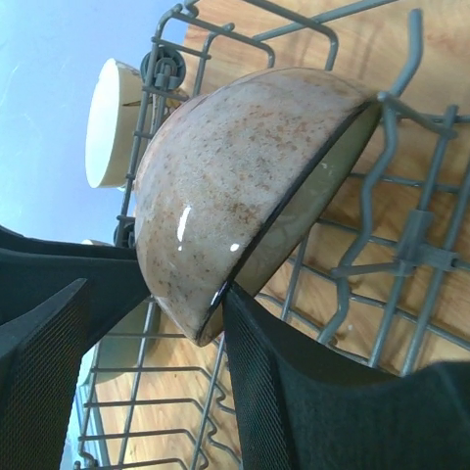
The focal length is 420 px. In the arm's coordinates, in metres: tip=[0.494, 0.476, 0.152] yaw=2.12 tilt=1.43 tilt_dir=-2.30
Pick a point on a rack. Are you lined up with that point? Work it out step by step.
Rack: pixel (419, 254)
Spot straight below the gripper: (175, 290)
Offset right in the picture: about 0.025 m
Offset up in the picture: about 0.021 m
Picture right, in the arm's axes = (cos(yaw), sin(yaw)) = (cos(2.12), sin(2.12)) = (-0.522, 0.853)
Picture up, in the arm's axes = (-sin(yaw), cos(yaw)) = (-0.853, -0.522)
Move = offset right * picture right + offset up * picture up = 0.025 * (-0.522, 0.853) + 0.021 * (-0.853, -0.522) = (-0.031, 0.010) m
Target = tip + move = (0.494, 0.476) + (-0.031, 0.010) = (0.463, 0.486) m
Distance to move = sqrt((-0.031)^2 + 0.010^2) = 0.033 m
Lined up (within 0.02 m)? 0.033 >= 0.02, so no
